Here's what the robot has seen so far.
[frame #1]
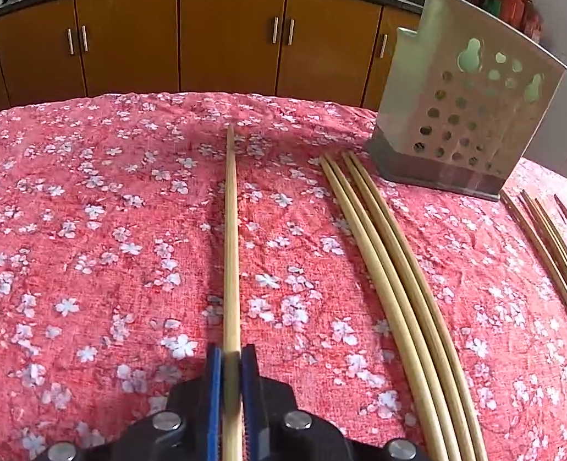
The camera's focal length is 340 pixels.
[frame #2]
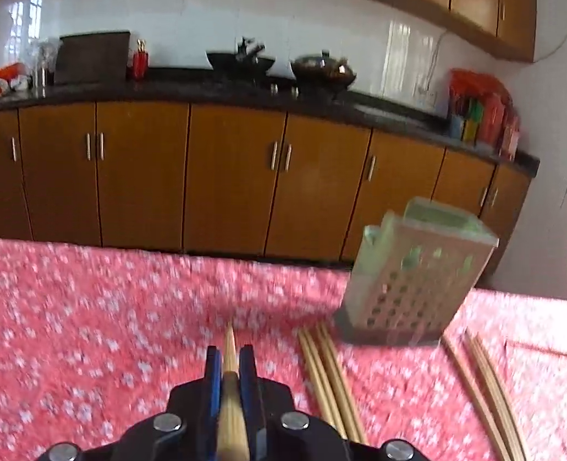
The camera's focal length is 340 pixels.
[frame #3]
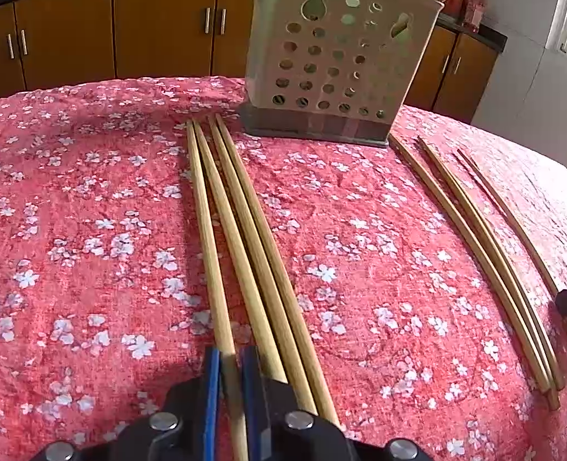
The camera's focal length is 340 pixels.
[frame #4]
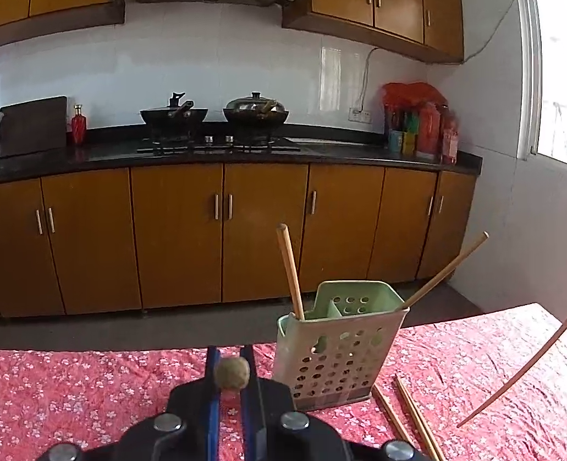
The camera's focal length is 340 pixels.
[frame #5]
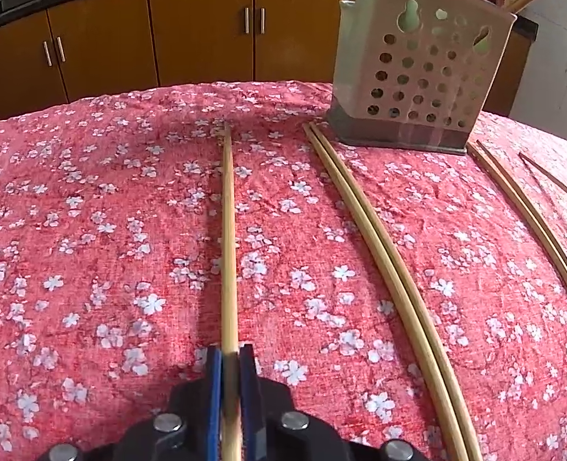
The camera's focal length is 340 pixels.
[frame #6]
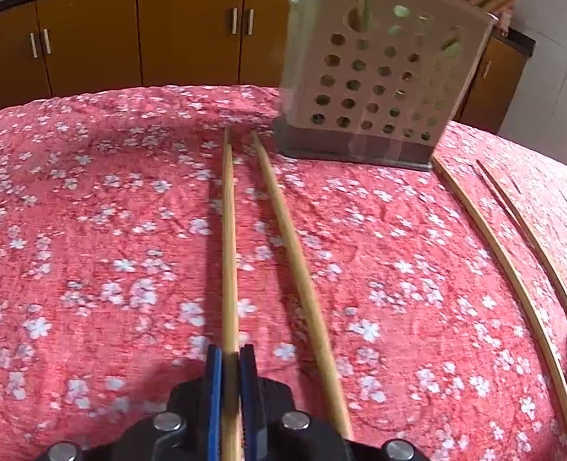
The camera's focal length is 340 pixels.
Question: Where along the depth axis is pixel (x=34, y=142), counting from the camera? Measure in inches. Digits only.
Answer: 8.1

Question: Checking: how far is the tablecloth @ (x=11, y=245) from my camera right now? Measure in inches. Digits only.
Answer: 5.4

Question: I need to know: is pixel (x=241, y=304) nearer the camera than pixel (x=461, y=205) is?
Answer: yep

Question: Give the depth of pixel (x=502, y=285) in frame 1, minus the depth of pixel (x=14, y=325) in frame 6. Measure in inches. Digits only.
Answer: 2.9

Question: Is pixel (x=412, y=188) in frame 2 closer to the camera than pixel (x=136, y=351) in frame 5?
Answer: nope

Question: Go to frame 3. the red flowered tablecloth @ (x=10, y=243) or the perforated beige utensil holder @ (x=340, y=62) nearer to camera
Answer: red flowered tablecloth

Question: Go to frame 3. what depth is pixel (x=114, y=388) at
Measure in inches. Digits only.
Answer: 4.0

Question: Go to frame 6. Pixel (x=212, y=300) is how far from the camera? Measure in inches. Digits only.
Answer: 5.5

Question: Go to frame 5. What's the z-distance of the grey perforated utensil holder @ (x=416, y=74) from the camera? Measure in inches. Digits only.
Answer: 8.3

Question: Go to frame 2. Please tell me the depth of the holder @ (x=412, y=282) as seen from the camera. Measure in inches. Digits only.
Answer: 11.5

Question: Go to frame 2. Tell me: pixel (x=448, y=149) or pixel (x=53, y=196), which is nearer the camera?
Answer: pixel (x=53, y=196)

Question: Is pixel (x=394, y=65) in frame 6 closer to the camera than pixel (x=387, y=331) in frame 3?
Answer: nope

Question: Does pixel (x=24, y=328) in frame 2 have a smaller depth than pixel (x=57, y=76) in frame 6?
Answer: yep

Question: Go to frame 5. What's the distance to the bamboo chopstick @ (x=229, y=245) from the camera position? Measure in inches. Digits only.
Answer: 6.2

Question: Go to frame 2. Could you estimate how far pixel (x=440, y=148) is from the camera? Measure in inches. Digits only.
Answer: 56.3

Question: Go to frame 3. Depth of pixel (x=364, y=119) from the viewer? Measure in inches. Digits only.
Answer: 10.2

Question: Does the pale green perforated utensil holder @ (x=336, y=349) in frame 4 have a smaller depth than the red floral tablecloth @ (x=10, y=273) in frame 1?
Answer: nope

